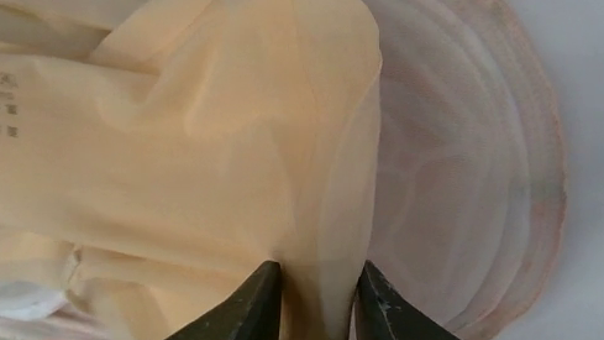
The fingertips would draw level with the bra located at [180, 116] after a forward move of 51 millimeters.
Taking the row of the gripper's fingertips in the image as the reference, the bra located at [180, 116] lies above it.
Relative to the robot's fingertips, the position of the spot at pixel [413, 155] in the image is higher.
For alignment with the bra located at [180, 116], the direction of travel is left.
